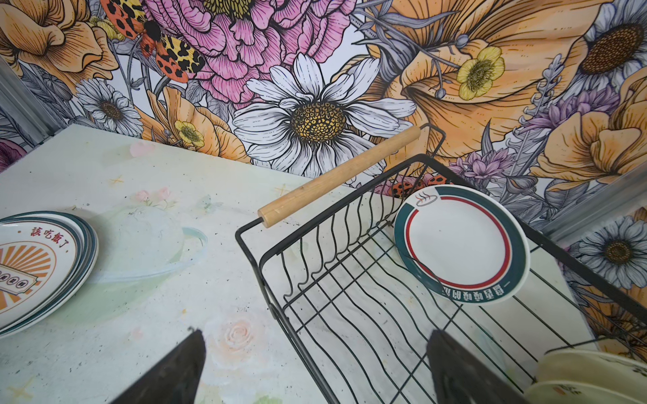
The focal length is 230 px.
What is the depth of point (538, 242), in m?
0.29
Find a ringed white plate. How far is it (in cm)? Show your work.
Pixel: (458, 245)
Endpoints: (439, 294), (485, 194)
Apparent size = sqrt((485 - 439)^2 + (294 - 194)^2) = 110 px
Actual size ≈ 16.8 cm
Depth = focal length * actual size / apparent size = 230 * 16.8 / 110 = 35.1 cm
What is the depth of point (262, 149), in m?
0.49
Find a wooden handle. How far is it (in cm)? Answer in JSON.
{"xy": [339, 175], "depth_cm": 24.5}
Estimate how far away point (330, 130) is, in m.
0.43
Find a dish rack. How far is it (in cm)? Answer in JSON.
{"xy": [349, 290], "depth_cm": 37.3}
